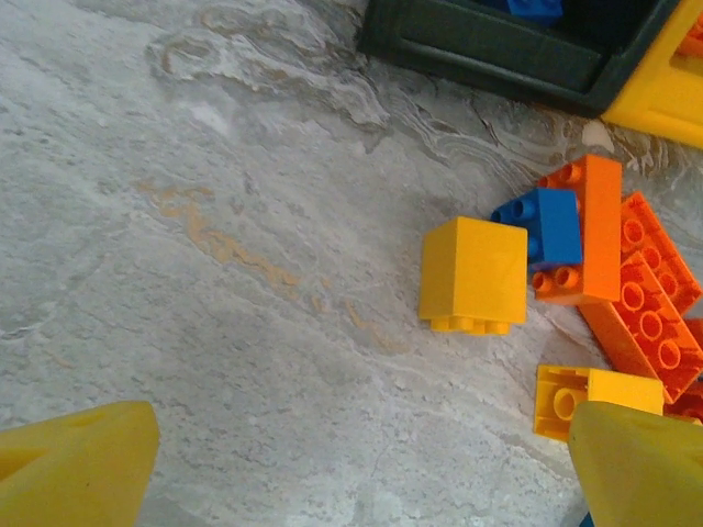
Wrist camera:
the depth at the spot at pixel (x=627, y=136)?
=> 24.1 cm.
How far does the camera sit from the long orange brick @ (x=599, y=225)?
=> 18.4 cm.
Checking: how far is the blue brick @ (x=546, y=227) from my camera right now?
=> 17.6 cm.
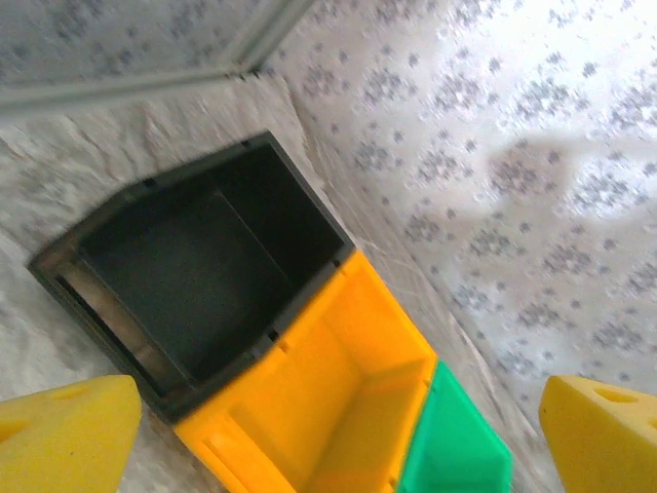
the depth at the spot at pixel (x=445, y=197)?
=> 50.1 cm.
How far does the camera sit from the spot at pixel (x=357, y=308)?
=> 35.3 cm.
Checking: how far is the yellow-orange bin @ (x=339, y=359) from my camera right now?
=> 37.5 cm.
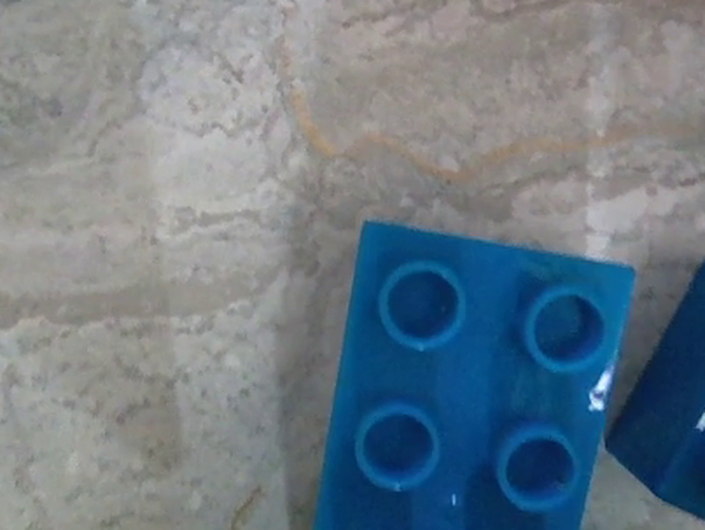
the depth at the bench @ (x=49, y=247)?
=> 9.8 cm.
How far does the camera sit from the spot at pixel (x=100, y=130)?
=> 9.7 cm.
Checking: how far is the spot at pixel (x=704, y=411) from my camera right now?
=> 7.8 cm.
